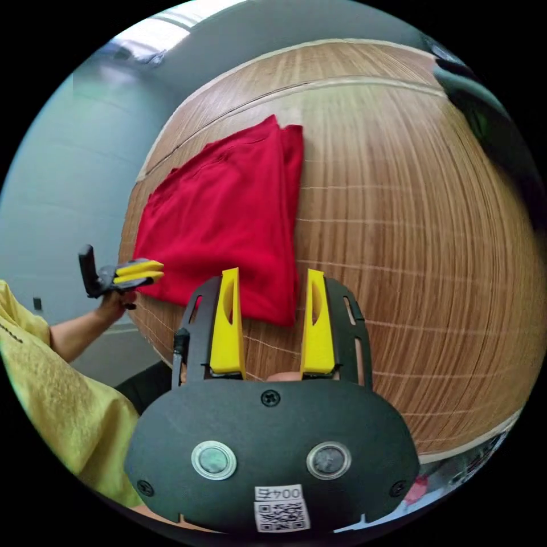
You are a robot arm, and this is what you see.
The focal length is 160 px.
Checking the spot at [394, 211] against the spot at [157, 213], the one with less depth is the spot at [394, 211].
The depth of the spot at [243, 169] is 0.223 metres.
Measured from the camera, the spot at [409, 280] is 0.137 metres away.
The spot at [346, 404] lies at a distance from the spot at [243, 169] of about 0.298 metres.
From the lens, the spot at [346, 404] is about 0.041 metres away.
